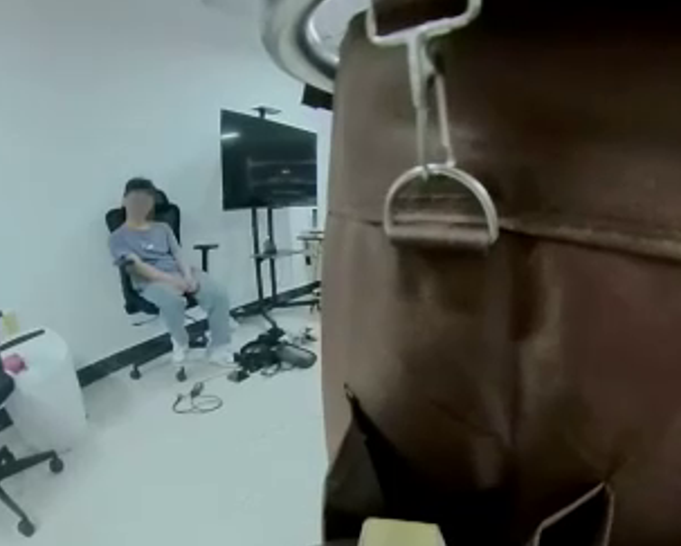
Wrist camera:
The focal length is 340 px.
- the brown fabric bag at (664,299) distance from lens: 0.06 meters
- the person at (158,268) observed depth: 2.31 meters
- more distant: the point at (592,468) or the point at (151,158): The point at (151,158)
- the point at (284,156) z-depth: 3.39 meters
- direct distance the brown fabric bag at (664,299)–the person at (158,268): 2.61 meters
